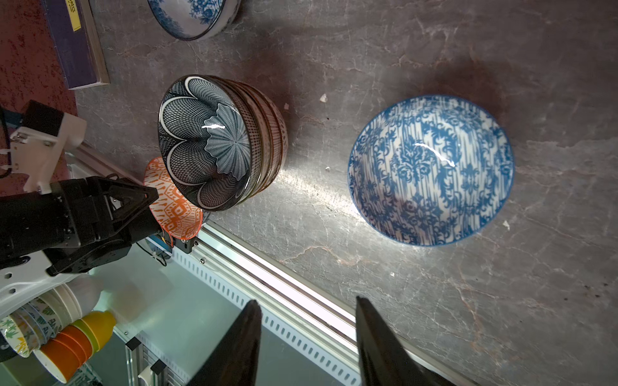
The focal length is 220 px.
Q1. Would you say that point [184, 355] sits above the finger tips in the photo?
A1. no

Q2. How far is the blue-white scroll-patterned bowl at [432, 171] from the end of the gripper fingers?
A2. 7.3 inches

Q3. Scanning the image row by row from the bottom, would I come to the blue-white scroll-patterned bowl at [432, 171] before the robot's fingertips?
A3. no

